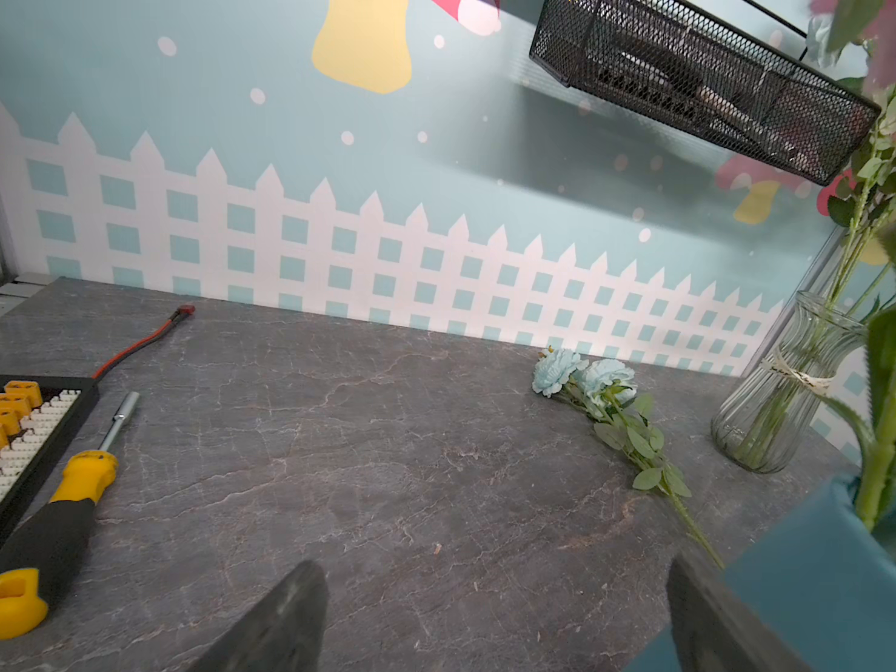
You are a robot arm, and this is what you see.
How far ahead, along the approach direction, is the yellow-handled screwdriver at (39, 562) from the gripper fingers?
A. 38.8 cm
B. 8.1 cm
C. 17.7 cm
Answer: B. 8.1 cm
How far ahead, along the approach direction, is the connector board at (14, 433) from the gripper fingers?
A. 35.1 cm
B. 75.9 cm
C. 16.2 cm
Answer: C. 16.2 cm
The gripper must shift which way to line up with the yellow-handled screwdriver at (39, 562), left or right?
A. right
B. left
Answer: B. left
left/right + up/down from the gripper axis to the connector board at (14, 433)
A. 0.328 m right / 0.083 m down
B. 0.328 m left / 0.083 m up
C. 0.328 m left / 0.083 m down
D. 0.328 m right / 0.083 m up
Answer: C. 0.328 m left / 0.083 m down
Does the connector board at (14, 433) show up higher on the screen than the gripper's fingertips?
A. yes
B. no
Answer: A. yes
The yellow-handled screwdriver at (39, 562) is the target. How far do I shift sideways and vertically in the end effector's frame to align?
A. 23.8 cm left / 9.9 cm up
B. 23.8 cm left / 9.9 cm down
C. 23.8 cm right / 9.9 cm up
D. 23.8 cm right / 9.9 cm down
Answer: B. 23.8 cm left / 9.9 cm down
